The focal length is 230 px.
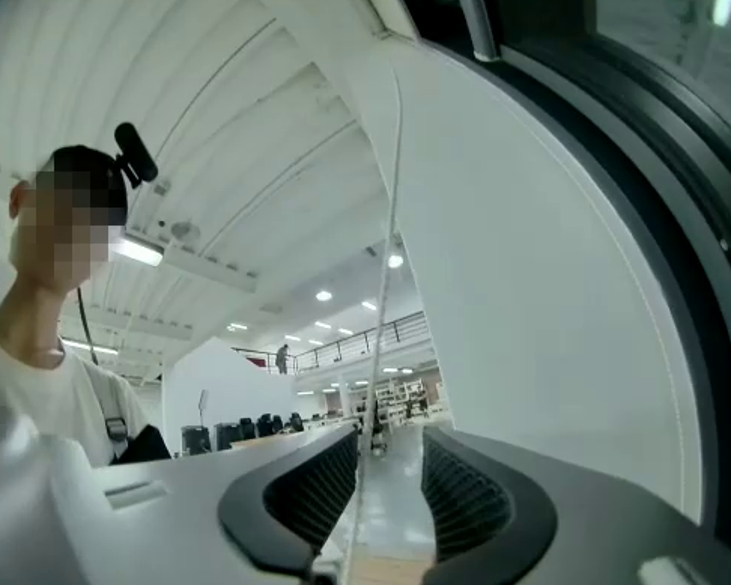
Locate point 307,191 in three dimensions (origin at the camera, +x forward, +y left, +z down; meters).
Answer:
(1.606, 0.426, -0.736)

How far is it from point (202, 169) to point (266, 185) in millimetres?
445

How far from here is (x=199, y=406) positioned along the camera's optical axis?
3.489m

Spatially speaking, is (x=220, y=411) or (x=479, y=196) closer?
(x=479, y=196)

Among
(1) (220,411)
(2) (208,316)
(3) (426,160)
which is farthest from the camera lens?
(1) (220,411)

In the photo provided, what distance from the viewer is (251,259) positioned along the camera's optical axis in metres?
2.134

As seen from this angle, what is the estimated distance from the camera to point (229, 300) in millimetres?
2493

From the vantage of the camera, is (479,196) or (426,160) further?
(426,160)

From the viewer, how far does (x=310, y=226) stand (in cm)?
191.0

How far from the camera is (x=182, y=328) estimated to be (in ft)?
9.658

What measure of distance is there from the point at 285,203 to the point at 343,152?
0.583 m

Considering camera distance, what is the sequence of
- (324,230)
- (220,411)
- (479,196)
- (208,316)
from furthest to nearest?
(220,411) > (208,316) > (324,230) > (479,196)

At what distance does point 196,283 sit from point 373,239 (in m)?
1.967

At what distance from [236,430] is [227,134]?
4.744 m

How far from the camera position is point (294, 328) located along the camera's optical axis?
174.39 inches

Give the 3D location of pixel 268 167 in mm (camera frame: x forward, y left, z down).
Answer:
(1377, 640, -821)

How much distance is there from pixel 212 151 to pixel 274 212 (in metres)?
0.642

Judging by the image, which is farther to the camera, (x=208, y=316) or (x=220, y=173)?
(x=208, y=316)

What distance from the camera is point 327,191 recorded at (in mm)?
1632

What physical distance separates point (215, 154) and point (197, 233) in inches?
19.75

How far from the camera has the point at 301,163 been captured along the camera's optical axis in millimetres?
1390

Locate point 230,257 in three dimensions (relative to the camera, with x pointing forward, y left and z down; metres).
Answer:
(2.050, 1.286, -0.350)

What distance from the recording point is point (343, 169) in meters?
1.488
